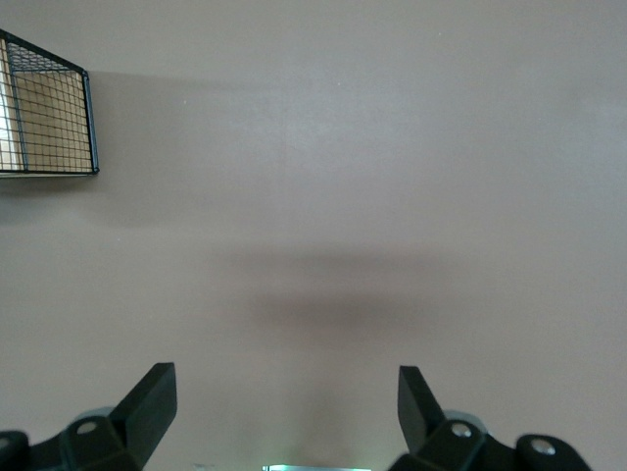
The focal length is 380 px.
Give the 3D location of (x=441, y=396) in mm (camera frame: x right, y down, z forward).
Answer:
(215, 274, 648)

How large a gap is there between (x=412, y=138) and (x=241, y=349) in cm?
44.3

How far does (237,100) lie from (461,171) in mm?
363

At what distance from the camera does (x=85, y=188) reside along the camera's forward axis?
605 mm

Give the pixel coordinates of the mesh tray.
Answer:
(44, 118)

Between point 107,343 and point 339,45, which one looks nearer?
point 339,45

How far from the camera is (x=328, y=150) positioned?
0.59 metres

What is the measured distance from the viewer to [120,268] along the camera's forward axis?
624 millimetres

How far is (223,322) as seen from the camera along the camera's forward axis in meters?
0.63

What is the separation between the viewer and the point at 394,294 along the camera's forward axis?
0.62 metres

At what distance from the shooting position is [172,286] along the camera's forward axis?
2.057 ft

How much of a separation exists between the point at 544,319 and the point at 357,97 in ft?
1.55

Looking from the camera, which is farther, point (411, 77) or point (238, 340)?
point (238, 340)

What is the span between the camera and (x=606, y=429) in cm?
65.1

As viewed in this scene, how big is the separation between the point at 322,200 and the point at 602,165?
1.431ft

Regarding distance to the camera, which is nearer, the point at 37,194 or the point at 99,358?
the point at 37,194

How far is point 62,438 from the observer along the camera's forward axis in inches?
4.14

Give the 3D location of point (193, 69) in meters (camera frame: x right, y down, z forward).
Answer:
(-0.186, -0.255, 0.572)
